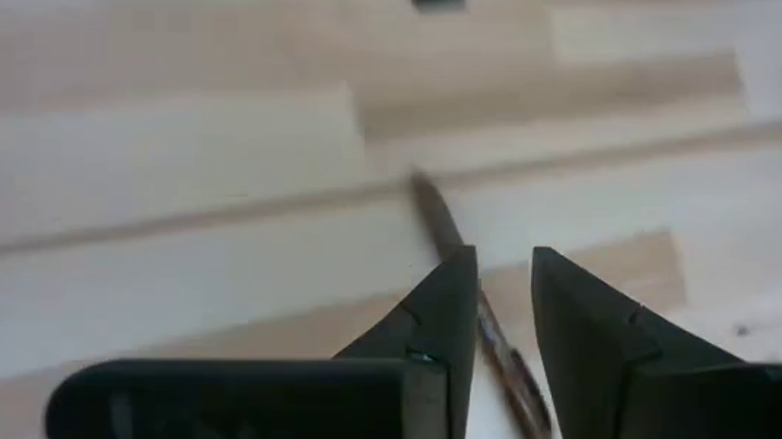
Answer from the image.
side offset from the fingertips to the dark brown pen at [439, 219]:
1.8 centimetres to the left
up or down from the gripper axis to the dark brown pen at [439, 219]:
down
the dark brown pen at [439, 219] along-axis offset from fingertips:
8.4 centimetres
